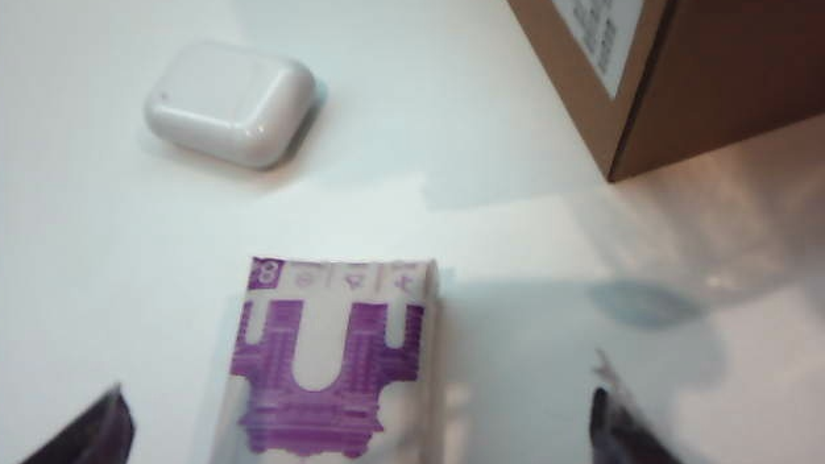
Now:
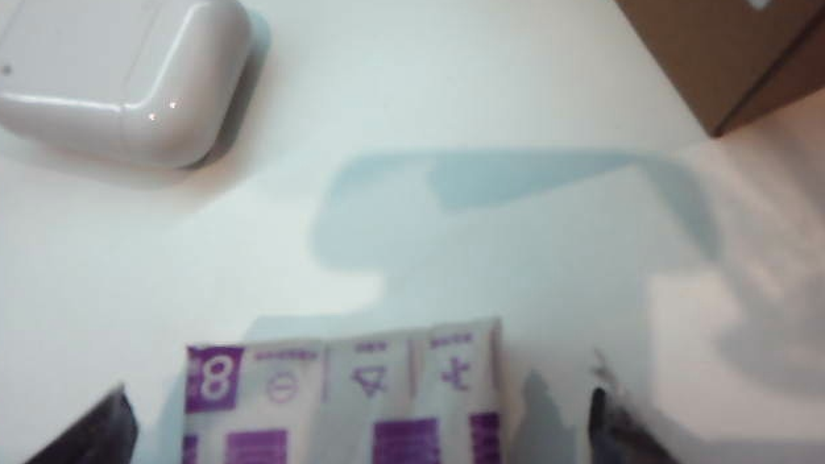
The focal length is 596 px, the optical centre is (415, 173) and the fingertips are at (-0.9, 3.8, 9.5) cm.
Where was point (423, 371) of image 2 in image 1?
[385, 280]
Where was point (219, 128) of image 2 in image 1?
[287, 146]
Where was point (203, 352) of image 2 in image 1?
[262, 260]
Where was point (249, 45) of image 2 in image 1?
[312, 99]
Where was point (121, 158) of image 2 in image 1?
[225, 157]
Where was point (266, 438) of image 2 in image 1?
[292, 304]
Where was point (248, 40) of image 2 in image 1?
[312, 96]
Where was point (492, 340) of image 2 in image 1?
[427, 269]
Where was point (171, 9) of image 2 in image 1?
[268, 71]
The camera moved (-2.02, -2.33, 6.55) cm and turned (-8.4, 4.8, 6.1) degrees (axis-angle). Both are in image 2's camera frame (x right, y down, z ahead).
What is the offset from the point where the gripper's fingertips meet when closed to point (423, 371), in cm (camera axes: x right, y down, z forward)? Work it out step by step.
Match in image 1: (385, 280)
Lens distortion: small
With the camera's turn undone = (385, 280) rotated by (8.4, -4.8, -6.1) degrees = (342, 197)
Parallax in y = 197 - 371 = -174 px
Pixels from centre = 197 - 173 = 24 px
Depth = (focal length · move down - pixels from centre · move ahead) / parallax = (596 · (-2.33) - 24 · 6.55) / (-174) = (-1388.68 - 157.2) / (-174) = -1545.88 / (-174) = 8.9 cm
Right of the camera = (x - centre x) · depth / focal length = (423 - 415) · 8.9 / 596 = 0.1 cm
Down from the camera = (y - centre y) · depth / focal length = (371 - 173) · 8.9 / 596 = 3.0 cm
From the fingertips = (right, down, depth) - fingertips = (0.1, 3.0, 8.9) - (-0.9, 3.8, 9.5) = (1.0, -0.8, -0.6) cm
Would closing now pinch that exact spot? maybe
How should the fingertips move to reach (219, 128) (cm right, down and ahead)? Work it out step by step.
Match in image 1: (287, 146)
Lens distortion: small
With the camera's turn undone = (287, 146) rotated by (8.4, -4.8, -6.1) degrees = (224, 73)
Parallax in y = 73 - 128 = -55 px
Pixels from centre = 73 - 173 = -100 px
Depth = (focal length · move down - pixels from centre · move ahead) / parallax = (596 · (-2.33) - (-100) · 6.55) / (-55) = (-1388.68 - (-655)) / (-55) = -733.68 / (-55) = 13.3 cm
Right of the camera = (x - centre x) · depth / focal length = (219 - 415) · 13.3 / 596 = -4.4 cm
Down from the camera = (y - centre y) · depth / focal length = (128 - 173) · 13.3 / 596 = -1.0 cm
From the fingertips = (right, down, depth) - fingertips = (-4.4, -1.0, 13.3) - (-0.9, 3.8, 9.5) = (-3.5, -4.8, 3.8) cm
Would closing now pinch that exact spot? no
